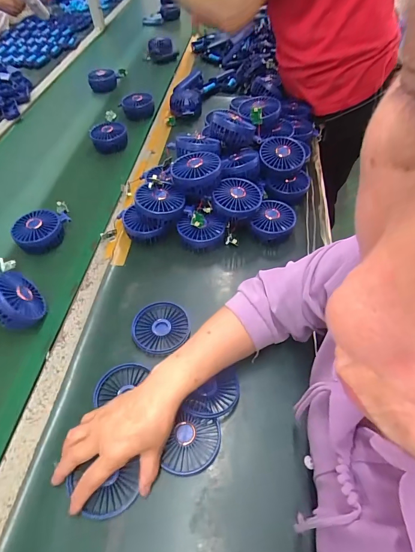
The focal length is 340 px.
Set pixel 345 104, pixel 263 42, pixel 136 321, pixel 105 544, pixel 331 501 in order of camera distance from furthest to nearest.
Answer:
1. pixel 263 42
2. pixel 345 104
3. pixel 136 321
4. pixel 105 544
5. pixel 331 501

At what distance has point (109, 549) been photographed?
35.6 centimetres

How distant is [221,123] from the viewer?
627 mm

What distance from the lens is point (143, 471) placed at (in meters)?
0.385

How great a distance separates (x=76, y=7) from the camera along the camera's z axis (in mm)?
1462

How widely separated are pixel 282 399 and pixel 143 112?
84.4 centimetres

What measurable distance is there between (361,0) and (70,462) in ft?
3.240

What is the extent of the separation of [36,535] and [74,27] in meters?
1.617

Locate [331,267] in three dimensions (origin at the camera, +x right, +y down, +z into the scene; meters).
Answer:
(0.127, -0.008, 0.342)

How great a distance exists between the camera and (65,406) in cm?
44.1

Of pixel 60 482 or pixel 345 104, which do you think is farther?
pixel 345 104

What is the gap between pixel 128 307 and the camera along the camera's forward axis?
1.770ft

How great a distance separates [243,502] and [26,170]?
39.51 inches

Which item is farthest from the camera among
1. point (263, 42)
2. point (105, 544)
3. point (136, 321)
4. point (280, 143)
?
point (263, 42)

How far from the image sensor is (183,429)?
42.1cm

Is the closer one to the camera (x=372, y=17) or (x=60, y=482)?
(x=60, y=482)

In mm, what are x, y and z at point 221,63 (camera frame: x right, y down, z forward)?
(47, -704, 1110)

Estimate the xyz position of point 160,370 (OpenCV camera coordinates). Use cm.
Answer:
(-5.5, 11.1, 39.4)

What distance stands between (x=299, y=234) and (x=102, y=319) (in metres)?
0.386

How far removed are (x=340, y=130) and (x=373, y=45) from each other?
186mm

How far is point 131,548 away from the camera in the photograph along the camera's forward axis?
1.171 ft

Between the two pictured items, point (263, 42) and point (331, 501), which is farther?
point (263, 42)

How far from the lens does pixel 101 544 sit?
35.8 cm
